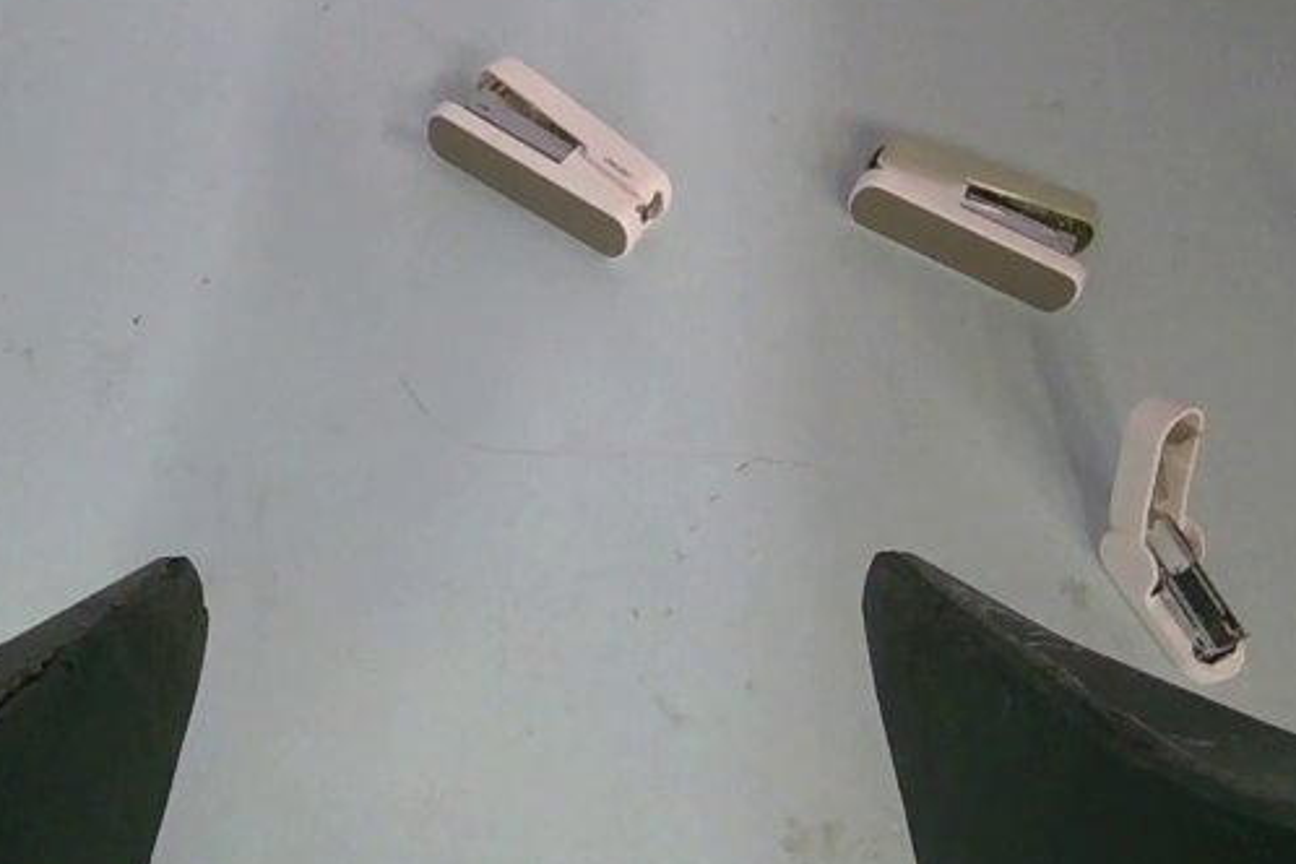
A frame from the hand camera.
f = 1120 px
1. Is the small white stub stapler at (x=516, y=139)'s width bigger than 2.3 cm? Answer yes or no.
Yes.
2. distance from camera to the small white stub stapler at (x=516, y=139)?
About 18.6 in.
